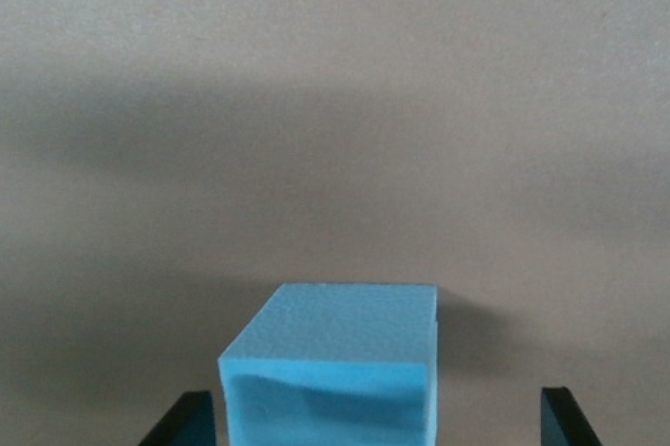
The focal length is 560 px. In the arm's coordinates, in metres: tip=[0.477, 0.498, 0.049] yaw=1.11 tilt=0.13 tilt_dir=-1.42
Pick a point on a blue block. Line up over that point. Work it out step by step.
Blue block: pixel (330, 410)
Spot straight below the gripper: (378, 400)
Gap right in the picture ≈ -0.009 m
Gap up in the picture ≈ 0.008 m
Picture right, in the arm's axes = (cos(yaw), sin(yaw)) = (cos(1.11), sin(1.11)) = (0.445, 0.896)
Picture up, in the arm's axes = (-sin(yaw), cos(yaw)) = (-0.896, 0.445)
Move = gap right · picture right + gap up · picture up = -0.009 · (0.445, 0.896) + 0.008 · (-0.896, 0.445) = (-0.011, -0.005) m
Goal = tip + move = (0.477, 0.498) + (-0.011, -0.005) = (0.466, 0.493) m
Length of the move = √((-0.011)² + (-0.005)²) = 0.012 m
Lined up before moving (within 0.02 m)? 0.012 < 0.02, so yes
